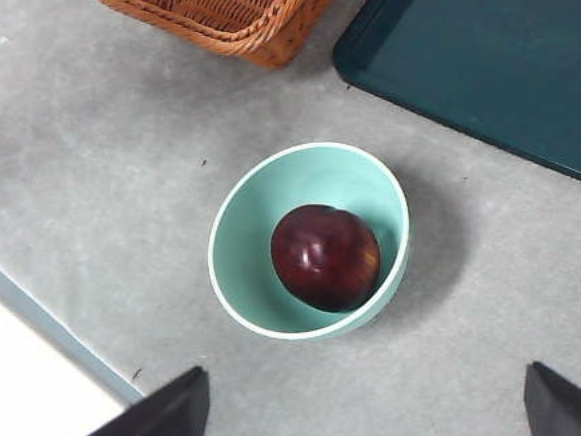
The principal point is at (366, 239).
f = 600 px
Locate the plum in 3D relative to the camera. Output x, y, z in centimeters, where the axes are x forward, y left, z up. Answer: (32.7, 2.2, -0.9)
